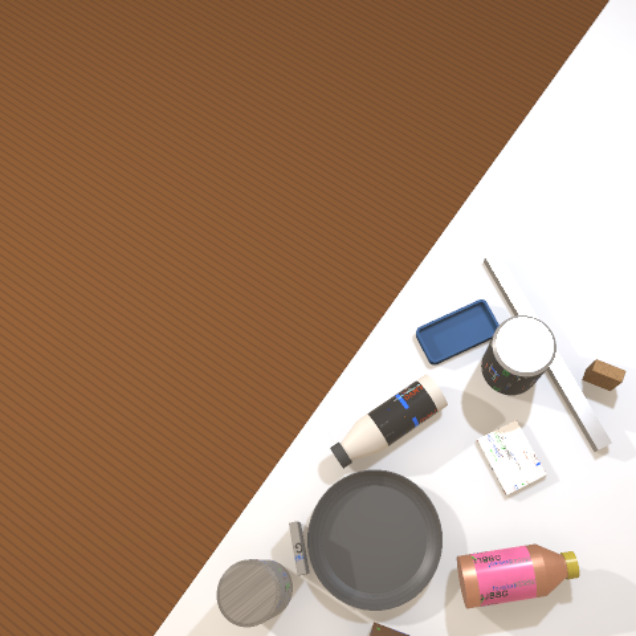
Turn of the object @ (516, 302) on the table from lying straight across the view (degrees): 65
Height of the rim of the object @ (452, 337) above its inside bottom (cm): 1
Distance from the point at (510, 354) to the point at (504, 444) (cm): 13
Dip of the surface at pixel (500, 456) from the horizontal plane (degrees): 0
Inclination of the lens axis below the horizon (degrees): 71
